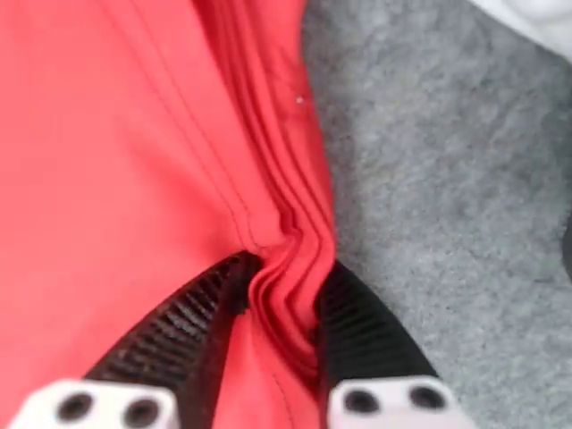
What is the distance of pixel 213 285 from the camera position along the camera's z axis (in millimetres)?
106

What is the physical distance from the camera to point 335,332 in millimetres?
94

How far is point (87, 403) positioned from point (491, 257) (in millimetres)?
103

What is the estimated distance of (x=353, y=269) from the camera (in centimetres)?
11.8

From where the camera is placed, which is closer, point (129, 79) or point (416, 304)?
point (129, 79)

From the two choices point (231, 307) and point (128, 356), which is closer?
point (128, 356)

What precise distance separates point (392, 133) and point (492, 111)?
0.075 feet

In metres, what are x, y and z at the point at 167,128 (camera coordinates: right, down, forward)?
(-0.028, -0.020, 0.101)

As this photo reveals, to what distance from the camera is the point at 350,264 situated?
0.12 m

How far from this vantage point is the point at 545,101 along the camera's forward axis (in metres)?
0.09

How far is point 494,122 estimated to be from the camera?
9.6cm

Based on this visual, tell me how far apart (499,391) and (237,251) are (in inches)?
3.98

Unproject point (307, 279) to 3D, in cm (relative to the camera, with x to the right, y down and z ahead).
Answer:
(0.7, 1.9, 11.2)

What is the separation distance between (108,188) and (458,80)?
0.09 metres

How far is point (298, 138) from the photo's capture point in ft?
0.32

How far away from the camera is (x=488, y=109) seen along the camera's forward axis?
95 mm

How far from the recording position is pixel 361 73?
3.68 inches

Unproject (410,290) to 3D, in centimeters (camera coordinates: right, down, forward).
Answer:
(3.8, 2.4, 11.9)

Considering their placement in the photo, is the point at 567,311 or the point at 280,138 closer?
the point at 280,138

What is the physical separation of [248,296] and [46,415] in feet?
0.18

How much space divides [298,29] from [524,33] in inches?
1.86
